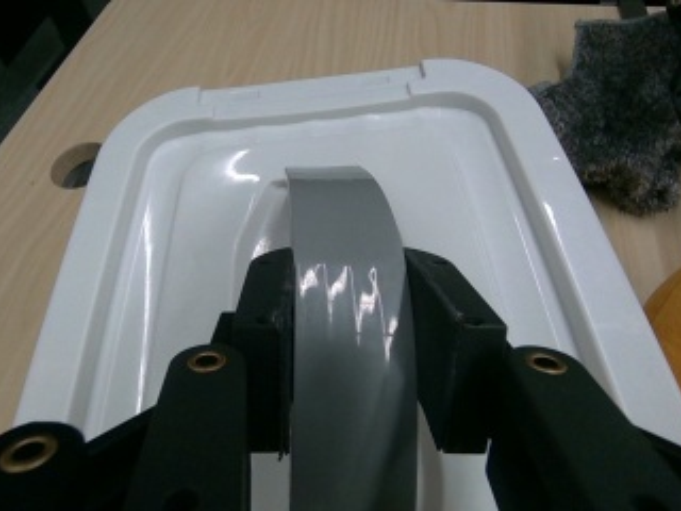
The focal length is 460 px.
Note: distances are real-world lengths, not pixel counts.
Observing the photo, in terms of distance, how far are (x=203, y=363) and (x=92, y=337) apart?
0.10m

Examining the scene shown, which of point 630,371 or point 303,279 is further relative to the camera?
point 630,371

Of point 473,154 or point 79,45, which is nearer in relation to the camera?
point 473,154

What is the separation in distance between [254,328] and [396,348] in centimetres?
2.9

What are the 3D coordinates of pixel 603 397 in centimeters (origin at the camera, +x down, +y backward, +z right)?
(2.0, -6.6, 3.6)

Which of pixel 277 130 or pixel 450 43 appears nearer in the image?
pixel 277 130

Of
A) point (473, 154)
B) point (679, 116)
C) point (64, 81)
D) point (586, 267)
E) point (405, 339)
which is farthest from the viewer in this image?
point (64, 81)

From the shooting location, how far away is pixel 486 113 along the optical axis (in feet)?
0.63

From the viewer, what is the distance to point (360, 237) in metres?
0.10

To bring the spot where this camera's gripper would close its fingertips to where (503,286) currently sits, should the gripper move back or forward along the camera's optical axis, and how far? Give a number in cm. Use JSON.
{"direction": "forward", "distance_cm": 4.9}

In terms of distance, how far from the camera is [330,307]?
0.09m

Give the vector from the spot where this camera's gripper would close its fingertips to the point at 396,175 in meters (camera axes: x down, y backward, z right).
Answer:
(-0.034, -0.078, 0.021)

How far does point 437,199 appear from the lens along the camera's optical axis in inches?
7.18

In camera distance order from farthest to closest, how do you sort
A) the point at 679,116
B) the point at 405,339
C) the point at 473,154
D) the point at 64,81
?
the point at 64,81 > the point at 679,116 > the point at 473,154 > the point at 405,339

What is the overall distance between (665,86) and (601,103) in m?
0.04

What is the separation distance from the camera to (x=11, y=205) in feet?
1.09

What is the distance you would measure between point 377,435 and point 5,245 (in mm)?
339

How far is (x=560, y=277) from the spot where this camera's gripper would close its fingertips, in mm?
78

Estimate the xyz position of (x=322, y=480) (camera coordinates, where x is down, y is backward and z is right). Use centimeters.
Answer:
(3.9, -7.9, -0.3)

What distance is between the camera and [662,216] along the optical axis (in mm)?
311

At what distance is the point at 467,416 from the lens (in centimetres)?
7.8

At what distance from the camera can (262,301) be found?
0.266 ft

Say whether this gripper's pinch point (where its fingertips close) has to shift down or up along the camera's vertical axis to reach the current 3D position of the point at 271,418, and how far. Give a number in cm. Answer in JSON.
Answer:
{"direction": "down", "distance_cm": 2.6}

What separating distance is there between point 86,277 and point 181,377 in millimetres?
116

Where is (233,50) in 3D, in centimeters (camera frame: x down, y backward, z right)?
(-19.1, -42.3, -10.1)

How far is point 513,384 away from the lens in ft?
0.23
